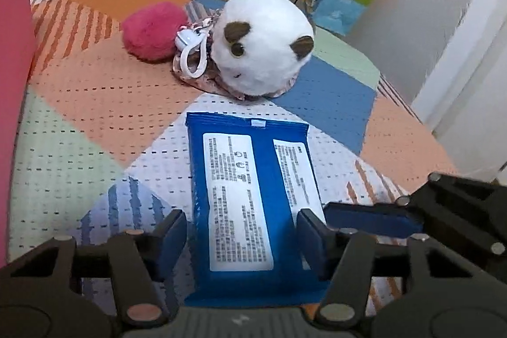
Q1. Which of the two, the white plush animal or the red pompom, is wider in reality? Format: JSON
A1. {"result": "white plush animal"}

Q2. Up or down in the image: which way must the white plush animal move to reach the blue wipes pack? Format: JSON
A2. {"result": "down"}

Q3. Someone wants to drag the red pompom to the blue wipes pack. Do they drag it right or left in the picture? Format: JSON
A3. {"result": "right"}

